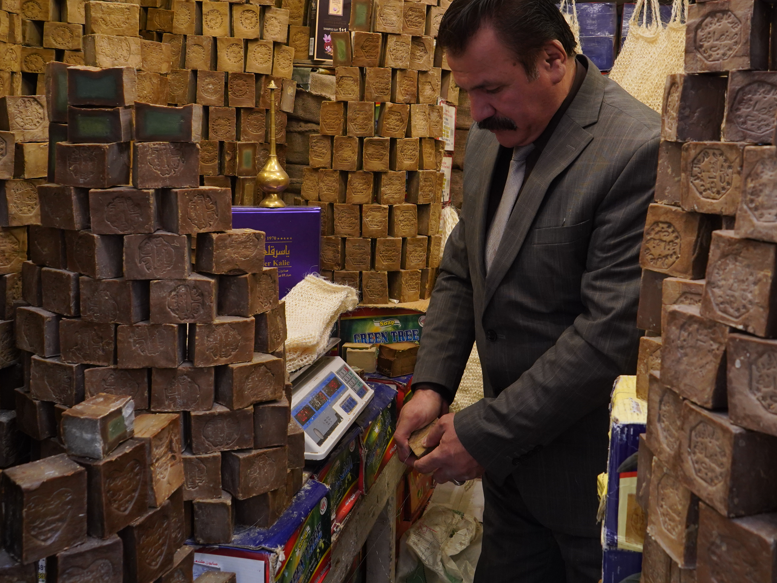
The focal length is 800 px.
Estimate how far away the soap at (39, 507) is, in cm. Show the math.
Opposite edges: (45, 457), (44, 557)
Physical size ≈ 10.5 cm
Size in pixels = √((45 − 44)² + (557 − 457)²) = 100 px
Depth = focal length × physical size ÷ size in pixels = 800 × 10.5 ÷ 100 = 84.0 cm
